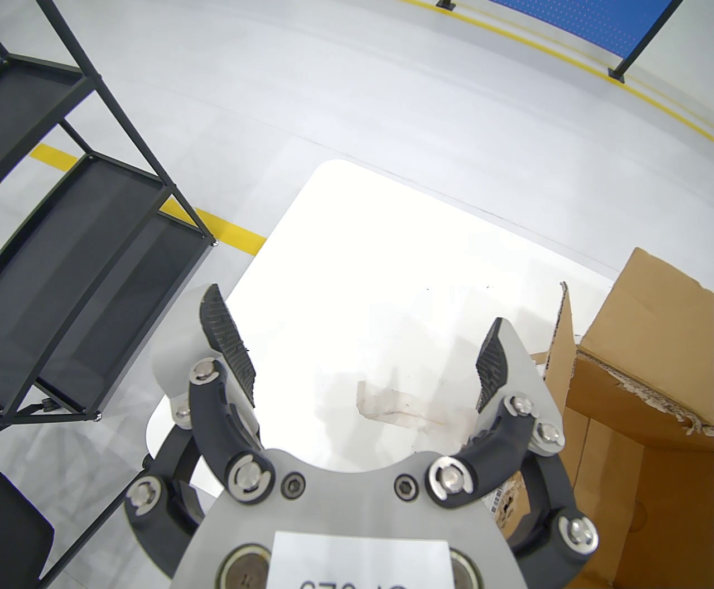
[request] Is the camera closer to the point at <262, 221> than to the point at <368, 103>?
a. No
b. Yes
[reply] b
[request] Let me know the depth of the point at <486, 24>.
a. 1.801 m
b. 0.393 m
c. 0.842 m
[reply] a
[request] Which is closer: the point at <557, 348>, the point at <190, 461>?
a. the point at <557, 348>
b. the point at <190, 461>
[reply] b
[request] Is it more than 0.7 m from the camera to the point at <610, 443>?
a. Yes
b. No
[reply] b
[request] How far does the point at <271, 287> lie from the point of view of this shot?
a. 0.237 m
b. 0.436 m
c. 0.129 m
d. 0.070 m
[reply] b
